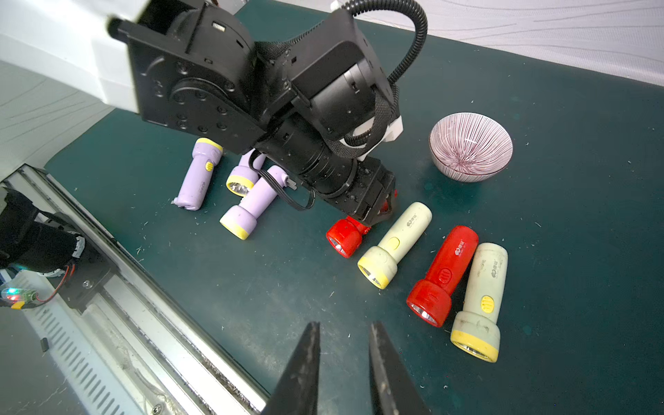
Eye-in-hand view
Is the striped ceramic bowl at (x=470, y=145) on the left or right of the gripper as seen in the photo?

Right

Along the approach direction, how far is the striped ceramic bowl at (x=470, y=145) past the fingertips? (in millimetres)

322 mm

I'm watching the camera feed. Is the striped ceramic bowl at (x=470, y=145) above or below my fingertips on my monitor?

Above

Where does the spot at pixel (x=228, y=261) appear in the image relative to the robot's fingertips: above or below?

Above

